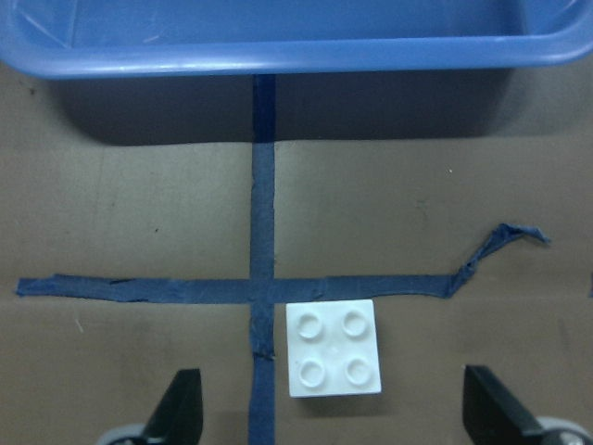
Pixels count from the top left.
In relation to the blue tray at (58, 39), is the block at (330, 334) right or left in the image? Right.
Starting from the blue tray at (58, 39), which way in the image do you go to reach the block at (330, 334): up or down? Down.
